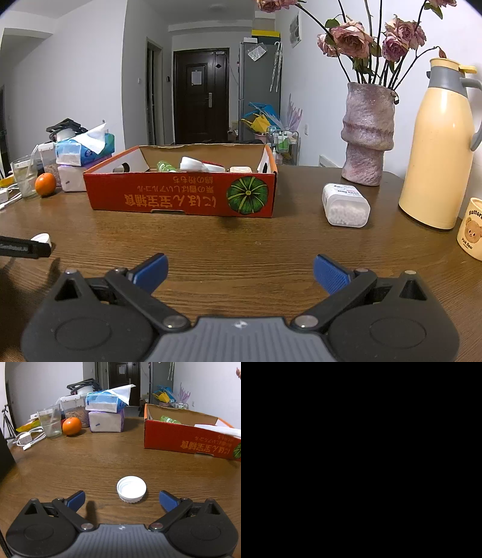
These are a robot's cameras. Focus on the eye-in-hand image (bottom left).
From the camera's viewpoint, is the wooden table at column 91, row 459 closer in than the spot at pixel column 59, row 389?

yes

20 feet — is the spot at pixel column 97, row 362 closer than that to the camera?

yes

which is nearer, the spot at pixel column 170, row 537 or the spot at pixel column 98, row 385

the spot at pixel column 170, row 537

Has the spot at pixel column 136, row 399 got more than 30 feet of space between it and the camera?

no

